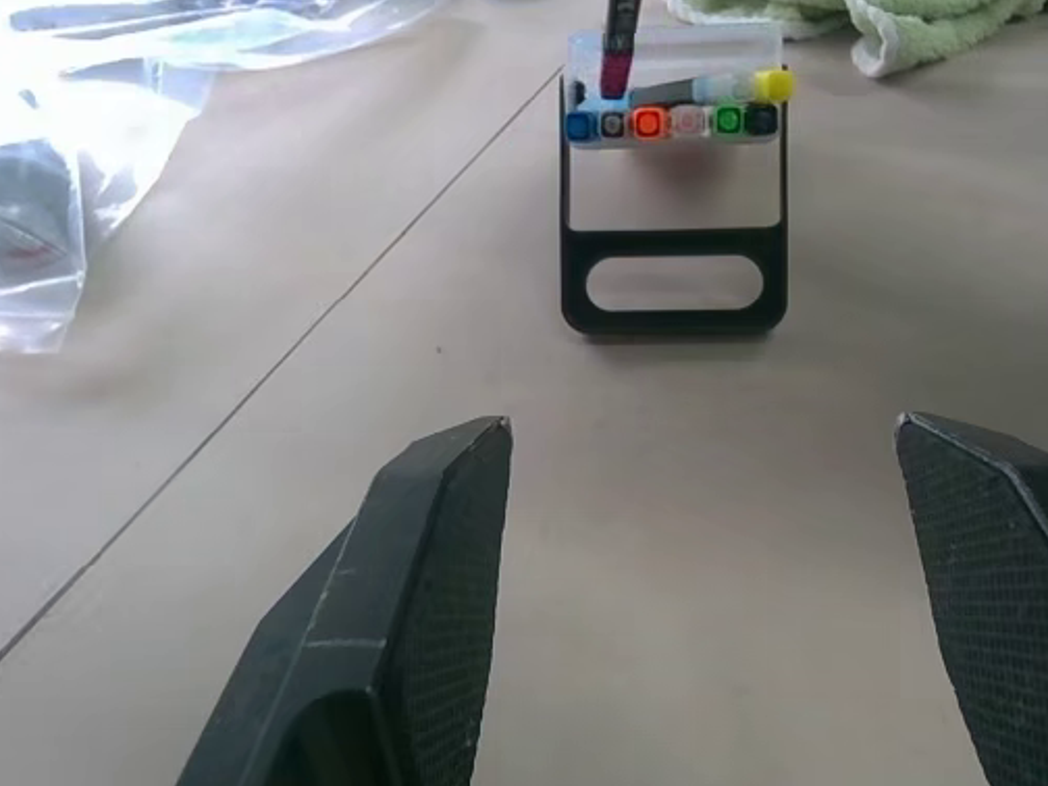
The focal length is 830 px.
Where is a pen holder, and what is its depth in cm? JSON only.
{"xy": [668, 129], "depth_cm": 23.9}
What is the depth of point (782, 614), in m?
0.199
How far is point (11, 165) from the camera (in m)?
0.283
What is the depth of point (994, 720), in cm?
7.6
